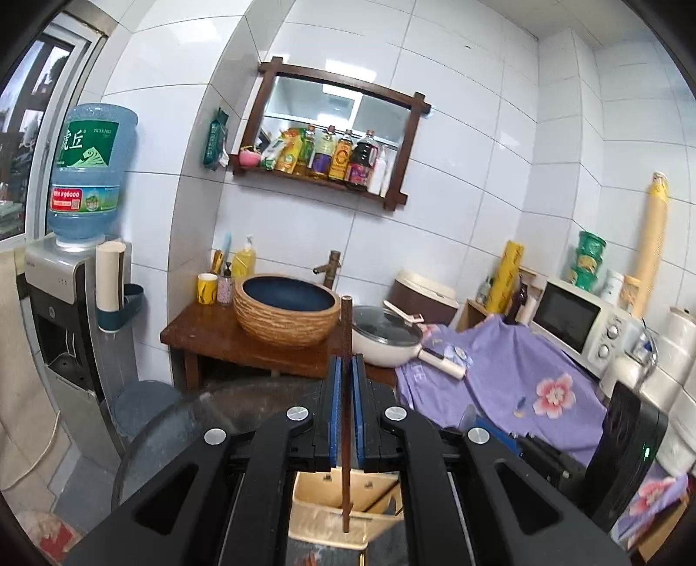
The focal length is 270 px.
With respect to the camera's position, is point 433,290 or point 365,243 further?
point 365,243

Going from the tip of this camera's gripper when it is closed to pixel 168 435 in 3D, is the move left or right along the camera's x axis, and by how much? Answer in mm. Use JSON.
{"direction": "left", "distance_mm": 358}

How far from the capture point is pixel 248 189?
102.4cm

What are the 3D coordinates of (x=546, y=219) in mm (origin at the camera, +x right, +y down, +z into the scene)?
(988, -365, 1022)

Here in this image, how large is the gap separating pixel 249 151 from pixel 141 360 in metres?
0.92

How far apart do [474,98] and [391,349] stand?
1.29 metres

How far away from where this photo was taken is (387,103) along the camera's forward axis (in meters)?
0.97

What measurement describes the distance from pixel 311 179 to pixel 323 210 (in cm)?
16.9

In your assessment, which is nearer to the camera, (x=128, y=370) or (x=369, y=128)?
(x=128, y=370)

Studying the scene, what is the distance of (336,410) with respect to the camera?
8.3 centimetres

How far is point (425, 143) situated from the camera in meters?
1.05

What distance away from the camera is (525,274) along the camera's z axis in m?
1.05

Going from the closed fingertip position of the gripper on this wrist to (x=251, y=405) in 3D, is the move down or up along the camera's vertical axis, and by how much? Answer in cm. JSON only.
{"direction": "down", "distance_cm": 23.0}

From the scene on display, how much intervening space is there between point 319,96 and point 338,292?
0.91 m

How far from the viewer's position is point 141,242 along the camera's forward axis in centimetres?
65.1

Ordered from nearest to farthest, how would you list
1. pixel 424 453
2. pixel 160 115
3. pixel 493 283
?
1. pixel 424 453
2. pixel 160 115
3. pixel 493 283

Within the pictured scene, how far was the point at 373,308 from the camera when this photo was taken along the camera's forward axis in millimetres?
1014

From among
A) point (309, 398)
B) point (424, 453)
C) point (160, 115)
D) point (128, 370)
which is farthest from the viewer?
point (128, 370)

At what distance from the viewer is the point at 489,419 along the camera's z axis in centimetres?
71.8

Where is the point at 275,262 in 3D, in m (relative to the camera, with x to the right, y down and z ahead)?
(-0.319, -0.133, 1.140)

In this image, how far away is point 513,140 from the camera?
1.07m

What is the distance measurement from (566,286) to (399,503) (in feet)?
3.30

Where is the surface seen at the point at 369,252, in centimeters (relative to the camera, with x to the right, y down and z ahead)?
(9.9, -18.2, 118.2)

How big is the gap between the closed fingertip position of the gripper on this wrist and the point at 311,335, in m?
0.71

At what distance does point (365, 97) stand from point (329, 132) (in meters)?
0.27

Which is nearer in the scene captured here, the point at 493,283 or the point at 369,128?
the point at 369,128

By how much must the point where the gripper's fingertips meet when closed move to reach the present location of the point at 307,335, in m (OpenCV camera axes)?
(-0.124, 0.098, 0.687)
